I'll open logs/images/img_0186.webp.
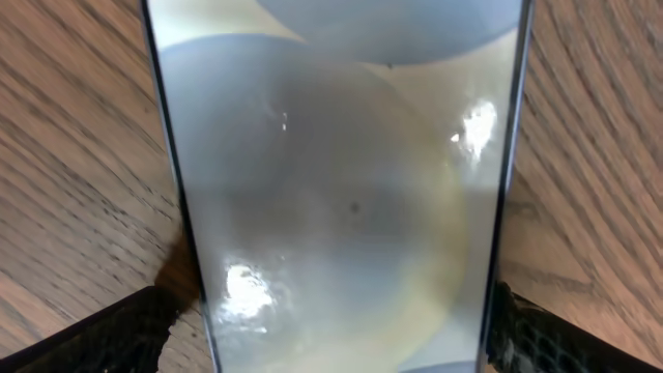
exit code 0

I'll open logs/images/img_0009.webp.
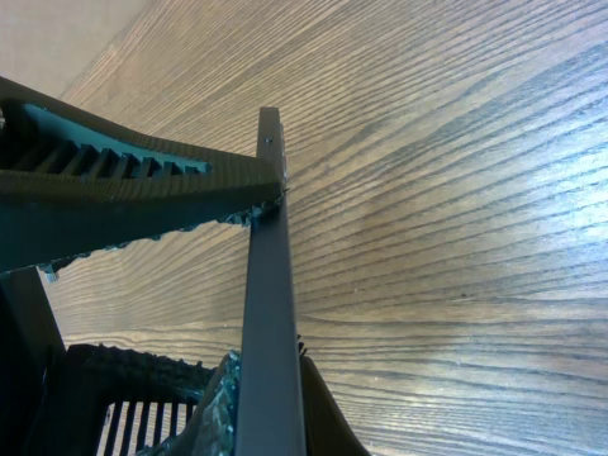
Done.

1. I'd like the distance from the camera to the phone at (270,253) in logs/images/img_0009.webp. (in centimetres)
8.8 cm
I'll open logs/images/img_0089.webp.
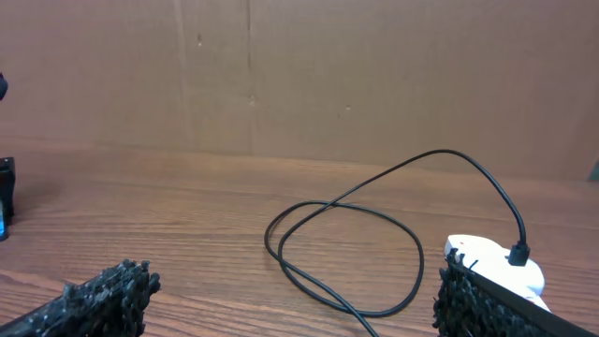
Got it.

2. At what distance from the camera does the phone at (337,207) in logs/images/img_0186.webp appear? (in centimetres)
8.7 cm
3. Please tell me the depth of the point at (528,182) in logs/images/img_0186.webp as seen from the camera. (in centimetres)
8.7 cm
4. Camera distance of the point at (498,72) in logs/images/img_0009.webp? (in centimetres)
22.9 cm
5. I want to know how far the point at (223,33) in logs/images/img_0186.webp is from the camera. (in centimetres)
7.4 cm
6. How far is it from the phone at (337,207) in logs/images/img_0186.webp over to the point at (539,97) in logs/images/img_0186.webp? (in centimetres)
5.6 cm
